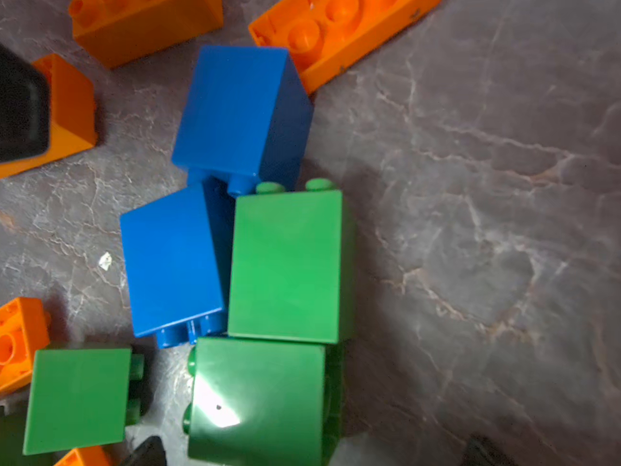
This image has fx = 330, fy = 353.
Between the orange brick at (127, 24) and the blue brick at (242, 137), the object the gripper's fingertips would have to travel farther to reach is the orange brick.
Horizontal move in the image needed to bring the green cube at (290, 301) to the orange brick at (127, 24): left.
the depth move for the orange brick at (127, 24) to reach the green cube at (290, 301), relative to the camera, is closer
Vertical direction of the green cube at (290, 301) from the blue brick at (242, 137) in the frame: down
